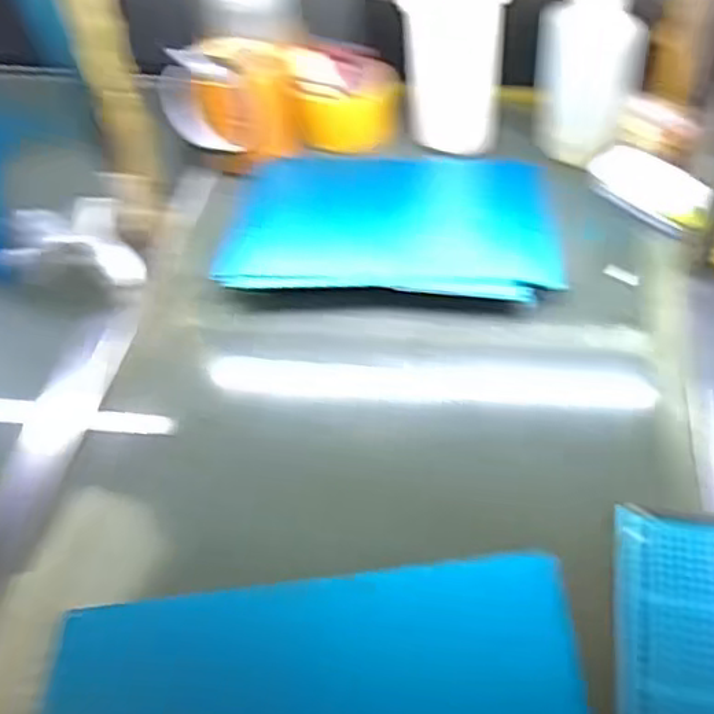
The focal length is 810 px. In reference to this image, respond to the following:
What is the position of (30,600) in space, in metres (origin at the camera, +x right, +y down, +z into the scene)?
(-0.202, 0.154, 0.545)

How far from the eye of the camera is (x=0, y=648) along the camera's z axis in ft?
1.72

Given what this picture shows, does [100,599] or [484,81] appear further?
[484,81]

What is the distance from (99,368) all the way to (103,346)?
0.02 m

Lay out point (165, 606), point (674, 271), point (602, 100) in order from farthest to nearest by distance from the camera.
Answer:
point (602, 100) → point (674, 271) → point (165, 606)

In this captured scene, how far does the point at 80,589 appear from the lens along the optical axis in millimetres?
551

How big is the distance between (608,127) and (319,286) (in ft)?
1.09

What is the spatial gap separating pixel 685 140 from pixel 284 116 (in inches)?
15.69

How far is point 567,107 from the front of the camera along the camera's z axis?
2.503 feet

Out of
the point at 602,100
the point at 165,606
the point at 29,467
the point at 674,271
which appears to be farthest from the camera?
the point at 602,100

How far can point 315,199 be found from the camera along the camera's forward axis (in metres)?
0.81

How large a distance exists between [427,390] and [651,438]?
0.578ft

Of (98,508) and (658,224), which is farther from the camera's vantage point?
(658,224)

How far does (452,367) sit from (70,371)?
0.30 m

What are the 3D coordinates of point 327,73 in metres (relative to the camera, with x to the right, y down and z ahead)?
(-0.024, -0.282, 0.813)

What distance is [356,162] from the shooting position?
2.803ft

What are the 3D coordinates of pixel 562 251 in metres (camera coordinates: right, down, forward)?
(0.188, -0.096, 0.711)

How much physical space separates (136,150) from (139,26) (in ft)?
1.26

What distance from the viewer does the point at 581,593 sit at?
51.9 centimetres

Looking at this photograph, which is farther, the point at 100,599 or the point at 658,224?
the point at 658,224

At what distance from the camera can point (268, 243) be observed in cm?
75.2

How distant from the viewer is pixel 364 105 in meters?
0.83

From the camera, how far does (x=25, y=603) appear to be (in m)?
0.54
